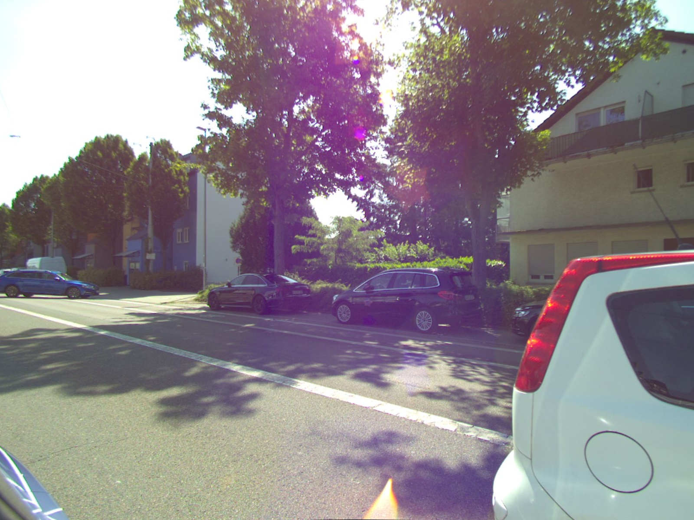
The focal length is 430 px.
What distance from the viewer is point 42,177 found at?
55634 millimetres

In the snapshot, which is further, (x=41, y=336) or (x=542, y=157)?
(x=542, y=157)

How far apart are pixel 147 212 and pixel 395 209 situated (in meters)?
18.8

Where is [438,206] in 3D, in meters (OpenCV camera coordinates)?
(7.34, -4.16, 34.17)

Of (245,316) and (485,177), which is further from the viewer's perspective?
(245,316)

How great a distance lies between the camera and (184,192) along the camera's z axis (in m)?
33.0

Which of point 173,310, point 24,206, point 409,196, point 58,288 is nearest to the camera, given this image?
point 173,310

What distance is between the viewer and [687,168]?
15.2 m

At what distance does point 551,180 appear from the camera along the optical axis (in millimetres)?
18932

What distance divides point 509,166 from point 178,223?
31.3m

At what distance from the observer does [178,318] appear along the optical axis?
1383 centimetres

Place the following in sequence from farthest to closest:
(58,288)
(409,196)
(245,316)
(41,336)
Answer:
(409,196) → (58,288) → (245,316) → (41,336)

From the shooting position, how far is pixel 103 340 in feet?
29.2

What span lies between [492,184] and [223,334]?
848cm

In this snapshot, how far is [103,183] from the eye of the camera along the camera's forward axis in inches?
1480

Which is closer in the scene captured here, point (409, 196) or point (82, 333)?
point (82, 333)

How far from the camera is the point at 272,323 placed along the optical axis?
13041 millimetres

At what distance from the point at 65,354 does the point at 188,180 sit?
30745mm

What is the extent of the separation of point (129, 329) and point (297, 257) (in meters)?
15.1

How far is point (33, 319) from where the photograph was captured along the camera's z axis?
1312cm

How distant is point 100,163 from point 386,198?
2558cm

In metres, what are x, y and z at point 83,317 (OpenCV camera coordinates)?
(-8.03, 1.70, 13.54)

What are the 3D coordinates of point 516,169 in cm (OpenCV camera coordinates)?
(487, -254, 1225)
